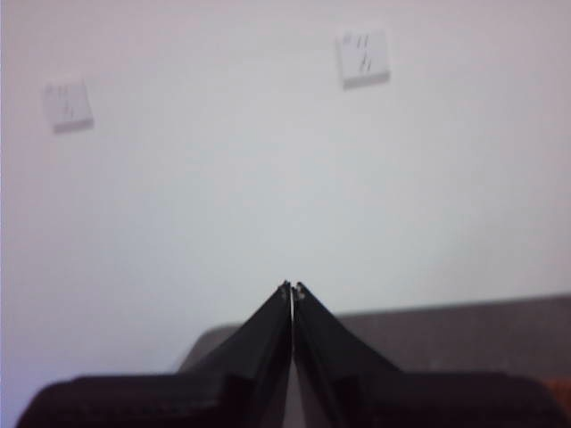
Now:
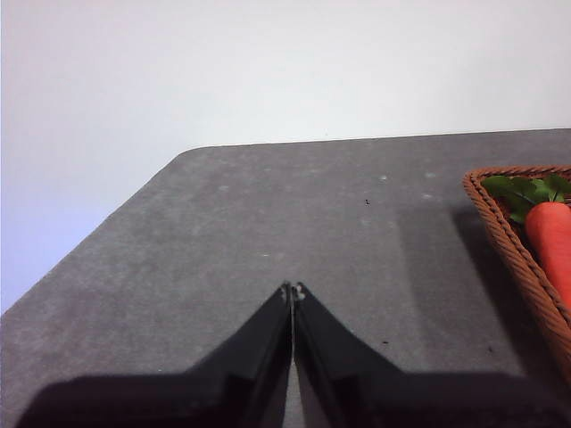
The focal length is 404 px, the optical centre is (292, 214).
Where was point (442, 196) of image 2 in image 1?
hidden
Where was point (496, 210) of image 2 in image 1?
out of view
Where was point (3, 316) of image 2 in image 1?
out of view
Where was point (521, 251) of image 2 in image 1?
out of view
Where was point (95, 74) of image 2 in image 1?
[122, 279]
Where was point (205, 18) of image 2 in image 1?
[220, 230]
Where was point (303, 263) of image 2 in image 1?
out of view
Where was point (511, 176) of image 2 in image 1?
hidden
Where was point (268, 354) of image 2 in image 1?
on the gripper
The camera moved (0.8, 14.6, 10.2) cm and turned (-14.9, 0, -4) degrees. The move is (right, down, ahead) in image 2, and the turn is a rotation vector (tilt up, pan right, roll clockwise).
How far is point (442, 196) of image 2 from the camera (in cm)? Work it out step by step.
Match in image 1: hidden, so can't triangulate
Estimated depth ~ 51.4 cm
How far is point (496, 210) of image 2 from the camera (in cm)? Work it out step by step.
Match in image 1: out of view, so can't triangulate
Estimated depth ~ 33.9 cm
